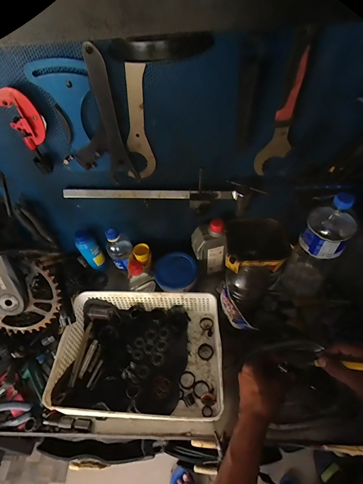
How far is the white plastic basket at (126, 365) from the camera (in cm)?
59.6
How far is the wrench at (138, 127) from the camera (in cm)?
49.7
